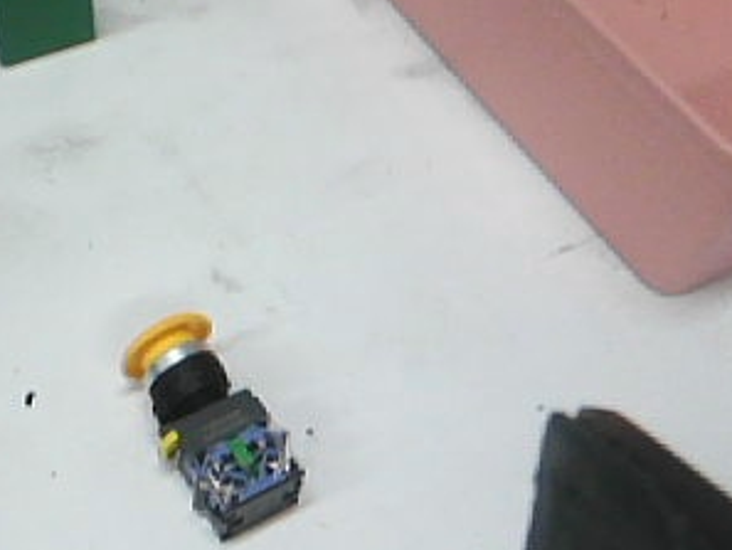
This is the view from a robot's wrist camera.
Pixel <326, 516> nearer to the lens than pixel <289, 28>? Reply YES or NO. YES
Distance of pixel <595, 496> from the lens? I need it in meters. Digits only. 0.106
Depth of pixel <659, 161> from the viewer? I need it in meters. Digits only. 0.465
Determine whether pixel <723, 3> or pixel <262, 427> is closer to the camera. pixel <262, 427>
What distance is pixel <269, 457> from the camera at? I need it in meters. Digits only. 0.424
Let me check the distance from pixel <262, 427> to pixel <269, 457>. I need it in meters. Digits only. 0.012
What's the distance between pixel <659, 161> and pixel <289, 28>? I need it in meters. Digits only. 0.205
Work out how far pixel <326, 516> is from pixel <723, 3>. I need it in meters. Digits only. 0.349
